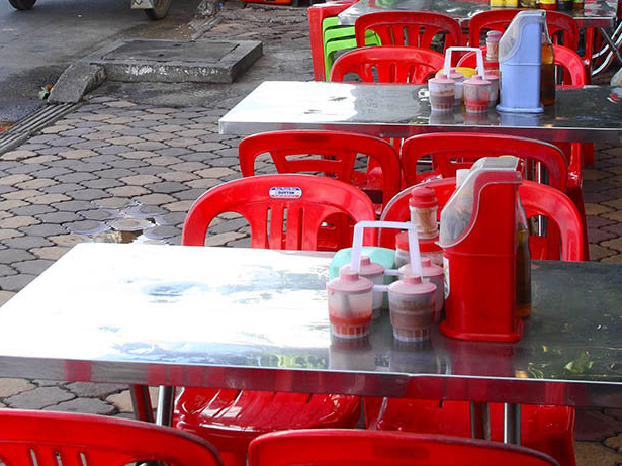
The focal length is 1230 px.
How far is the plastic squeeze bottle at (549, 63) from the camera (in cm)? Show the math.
Edges: (544, 19), (544, 106)
Physical size ≈ 35.3 cm
Size in the image = 106 - 19 = 87 px
Distance from the camera = focal length * physical size / size in the image = 1230 * 35.3 / 87 = 499.1 cm
